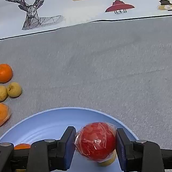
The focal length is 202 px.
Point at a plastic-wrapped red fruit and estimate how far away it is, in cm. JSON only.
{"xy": [96, 141], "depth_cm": 13.1}
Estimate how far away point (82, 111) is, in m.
0.262
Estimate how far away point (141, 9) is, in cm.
50.8
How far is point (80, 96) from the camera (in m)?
0.319
